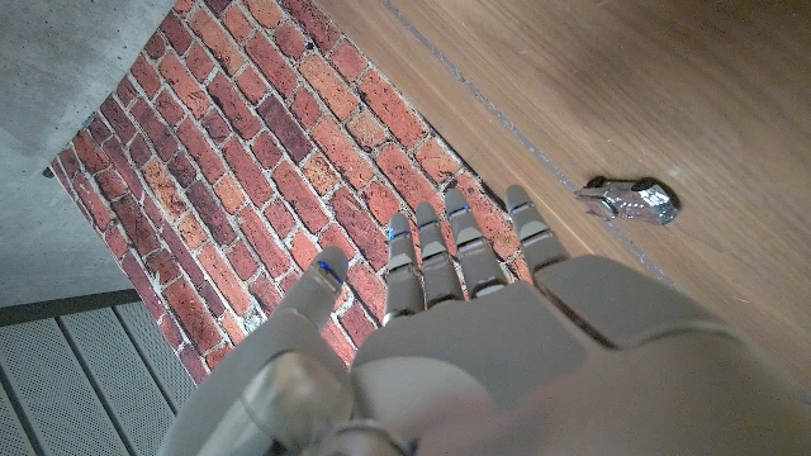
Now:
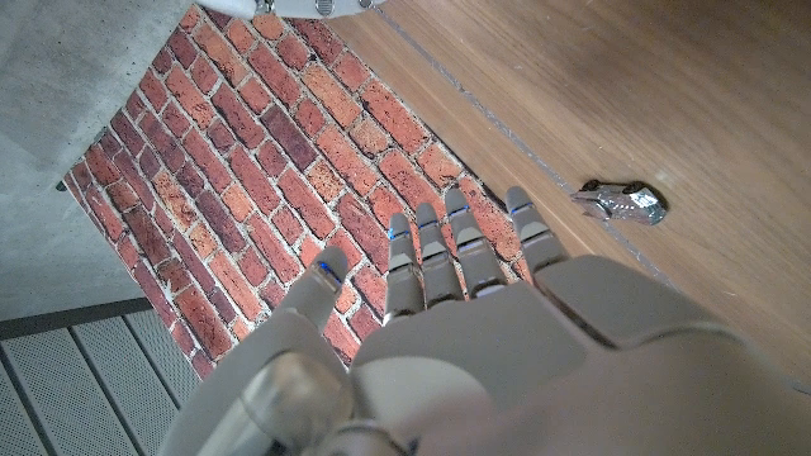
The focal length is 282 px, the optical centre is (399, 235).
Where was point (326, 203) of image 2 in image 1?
[320, 196]
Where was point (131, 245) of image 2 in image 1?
[119, 234]
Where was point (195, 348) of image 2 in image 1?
[183, 342]
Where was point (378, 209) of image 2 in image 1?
[373, 204]
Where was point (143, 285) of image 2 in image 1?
[131, 276]
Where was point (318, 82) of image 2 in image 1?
[315, 72]
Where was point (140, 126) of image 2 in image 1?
[131, 112]
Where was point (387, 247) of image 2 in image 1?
[382, 244]
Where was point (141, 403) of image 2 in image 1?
[131, 399]
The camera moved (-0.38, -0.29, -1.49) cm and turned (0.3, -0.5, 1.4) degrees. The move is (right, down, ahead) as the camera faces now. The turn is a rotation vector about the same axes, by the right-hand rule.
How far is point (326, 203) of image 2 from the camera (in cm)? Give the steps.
Match in image 1: (320, 196)
Lens distortion: small
With the camera's turn undone = (320, 196) rotated by (-0.3, 0.5, -1.4) degrees = (322, 200)
Parallax in x = 322 - 326 = -4 px, too small to triangulate
Depth ≈ 65.2 cm
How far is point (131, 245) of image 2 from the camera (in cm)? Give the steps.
Match in image 1: (119, 234)
Lens distortion: small
With the camera's turn undone = (119, 234) rotated by (-0.3, 0.5, -1.4) degrees = (124, 242)
Parallax in x = 124 - 131 = -7 px, too small to triangulate
Depth ≈ 78.2 cm
